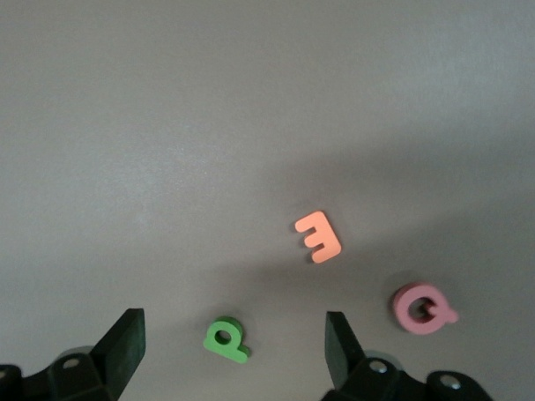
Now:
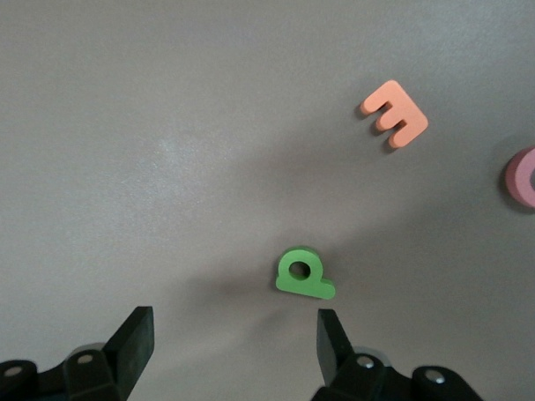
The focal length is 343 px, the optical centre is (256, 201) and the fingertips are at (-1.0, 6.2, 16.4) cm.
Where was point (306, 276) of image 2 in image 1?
[227, 343]
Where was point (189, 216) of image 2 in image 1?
[146, 276]
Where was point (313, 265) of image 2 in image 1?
[234, 335]
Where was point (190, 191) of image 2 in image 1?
[151, 258]
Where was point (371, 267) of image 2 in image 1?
[279, 345]
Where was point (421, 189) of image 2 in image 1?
[329, 296]
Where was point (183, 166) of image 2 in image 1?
[150, 237]
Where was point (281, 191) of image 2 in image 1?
[222, 273]
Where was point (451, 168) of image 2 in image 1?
[354, 285]
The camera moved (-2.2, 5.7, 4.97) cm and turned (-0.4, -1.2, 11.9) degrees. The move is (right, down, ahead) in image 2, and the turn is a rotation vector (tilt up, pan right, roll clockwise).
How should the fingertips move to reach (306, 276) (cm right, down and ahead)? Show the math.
Match in image 1: (227, 343)
Lens distortion: small
Without the rotation = (227, 343) rotated by (0.4, 1.2, -11.9) degrees = (264, 342)
Parallax in y = 342 - 276 = 66 px
Pixels from centre = 342 - 201 = 141 px
Depth = (focal length · move down - pixels from centre · move ahead) / parallax = (343 · 5.7 - 141 · 4.97) / 66 = (1955.1 - 700.77) / 66 = 1254.33 / 66 = 19.0 cm
Right of the camera = (x - centre x) · depth / focal length = (306 - 256) · 19.0 / 343 = 2.8 cm
Down from the camera = (y - centre y) · depth / focal length = (276 - 201) · 19.0 / 343 = 4.2 cm
From the fingertips = (right, down, depth) - fingertips = (2.8, 4.2, 19.0) - (-1.0, 6.2, 16.4) = (3.8, -2.0, 2.6) cm
If I closed now, would that point be between the fingertips? no
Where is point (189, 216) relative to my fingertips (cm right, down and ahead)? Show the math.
Match in image 1: (146, 276)
Lens distortion: small
Without the rotation = (146, 276) rotated by (0.4, 1.2, -11.9) degrees = (171, 293)
Parallax in y = 293 - 216 = 77 px
Pixels from centre = 293 - 201 = 92 px
Depth = (focal length · move down - pixels from centre · move ahead) / parallax = (343 · 5.7 - 92 · 4.97) / 77 = (1955.1 - 457.24) / 77 = 1497.86 / 77 = 19.5 cm
Right of the camera = (x - centre x) · depth / focal length = (189 - 256) · 19.5 / 343 = -3.8 cm
Down from the camera = (y - centre y) · depth / focal length = (216 - 201) · 19.5 / 343 = 0.9 cm
From the fingertips = (right, down, depth) - fingertips = (-3.8, 0.9, 19.5) - (-1.0, 6.2, 16.4) = (-2.8, -5.3, 3.1) cm
If I closed now, would that point be between the fingertips? no
